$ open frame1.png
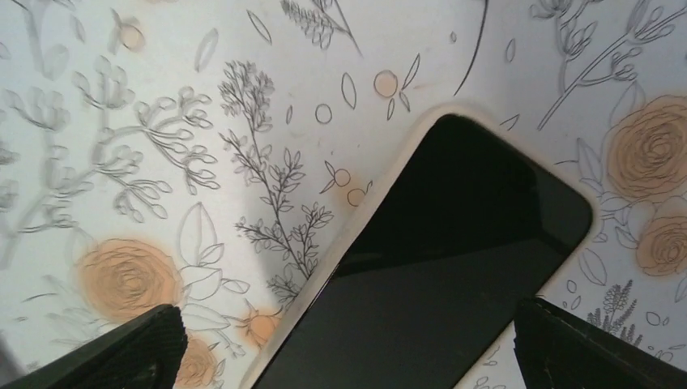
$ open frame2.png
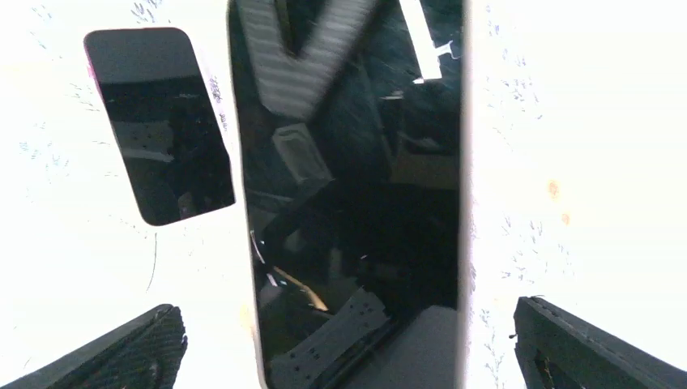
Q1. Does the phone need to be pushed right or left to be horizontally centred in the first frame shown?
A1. Left.

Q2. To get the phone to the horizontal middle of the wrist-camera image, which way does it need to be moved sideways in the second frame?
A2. Right.

